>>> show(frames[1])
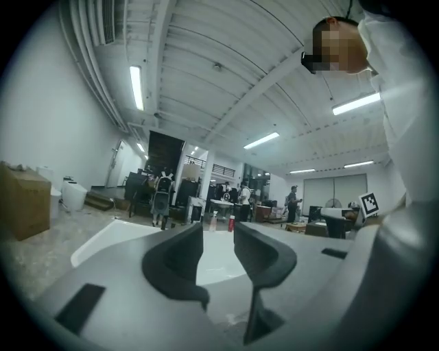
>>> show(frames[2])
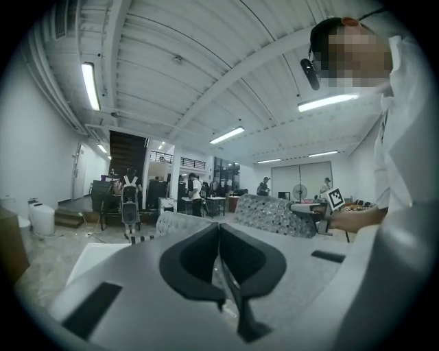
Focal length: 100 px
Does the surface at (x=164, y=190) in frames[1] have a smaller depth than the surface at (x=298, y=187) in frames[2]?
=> yes
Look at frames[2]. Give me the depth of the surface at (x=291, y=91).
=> 1.32 m
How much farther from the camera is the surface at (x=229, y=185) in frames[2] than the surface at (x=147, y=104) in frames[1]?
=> 3.54 m
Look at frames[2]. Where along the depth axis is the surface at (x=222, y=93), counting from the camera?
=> 1.63 m
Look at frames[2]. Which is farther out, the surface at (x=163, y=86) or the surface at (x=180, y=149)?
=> the surface at (x=180, y=149)
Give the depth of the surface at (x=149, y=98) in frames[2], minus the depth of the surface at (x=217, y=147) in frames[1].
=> -2.23 m
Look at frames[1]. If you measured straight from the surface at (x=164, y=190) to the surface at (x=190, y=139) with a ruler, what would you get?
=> 2.00 m
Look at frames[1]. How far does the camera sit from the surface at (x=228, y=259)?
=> 0.66 m
